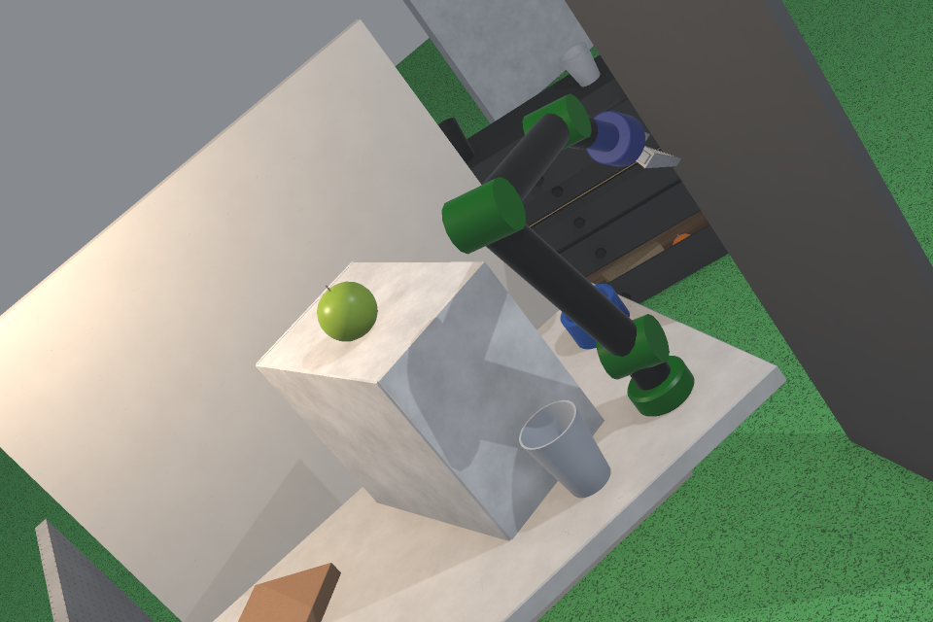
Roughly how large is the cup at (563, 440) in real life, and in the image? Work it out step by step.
Actual span ~ 12.7 cm
Edges: (535, 412), (605, 482)
Span in the image = sqrt((605 - 535)**2 + (482 - 412)**2) = 99 px
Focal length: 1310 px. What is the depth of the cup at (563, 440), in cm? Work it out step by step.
Depth = focal length * actual span / span in the image = 1310 * 12.7 / 99 = 168.1 cm
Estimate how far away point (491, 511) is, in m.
1.691
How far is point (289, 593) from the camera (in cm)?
189.1
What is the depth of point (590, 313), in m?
1.618
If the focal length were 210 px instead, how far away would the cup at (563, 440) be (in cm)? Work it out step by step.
Depth = focal length * actual span / span in the image = 210 * 12.7 / 99 = 26.9 cm
